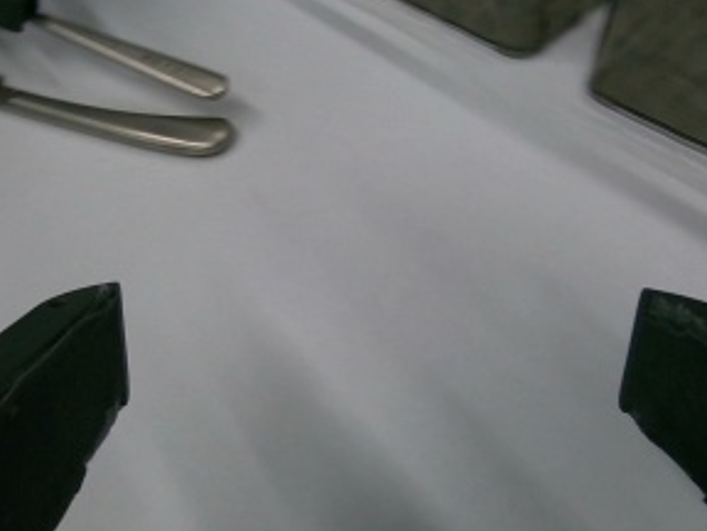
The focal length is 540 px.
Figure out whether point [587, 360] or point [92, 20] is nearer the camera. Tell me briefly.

Should be point [587, 360].

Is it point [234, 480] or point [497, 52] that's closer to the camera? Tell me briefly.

Point [234, 480], by the look of it.

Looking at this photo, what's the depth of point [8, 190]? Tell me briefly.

Maybe 200 mm.

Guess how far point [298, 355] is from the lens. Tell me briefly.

Looks like 147 mm.

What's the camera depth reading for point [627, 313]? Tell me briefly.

It's about 142 mm away.

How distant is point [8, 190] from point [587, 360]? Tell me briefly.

The distance is about 211 mm.

